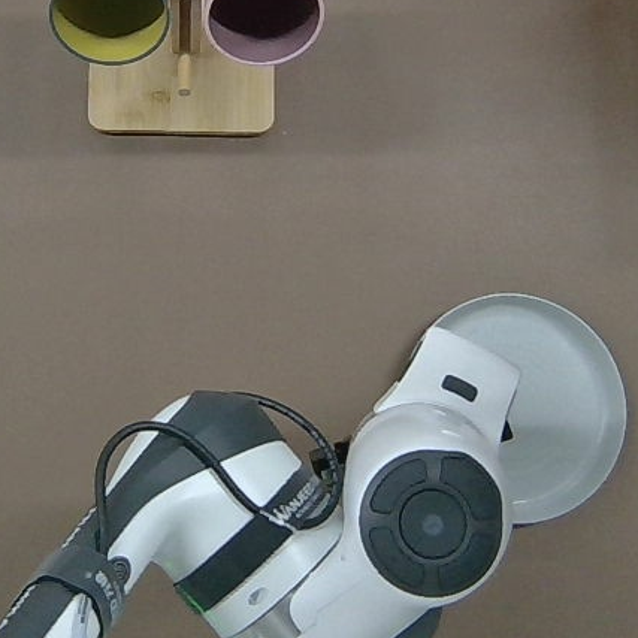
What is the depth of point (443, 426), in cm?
52.2
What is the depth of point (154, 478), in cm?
52.9
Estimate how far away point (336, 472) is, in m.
0.738
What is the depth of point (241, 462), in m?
0.544
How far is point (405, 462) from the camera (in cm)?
49.6
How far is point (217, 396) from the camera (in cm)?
57.4
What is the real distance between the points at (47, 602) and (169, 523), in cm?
8.2
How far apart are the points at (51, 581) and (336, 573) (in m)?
0.138
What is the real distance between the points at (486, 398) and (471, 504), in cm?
15.1
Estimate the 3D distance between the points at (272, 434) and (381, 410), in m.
0.091
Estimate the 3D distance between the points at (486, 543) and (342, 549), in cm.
6.8
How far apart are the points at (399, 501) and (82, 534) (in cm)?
15.3
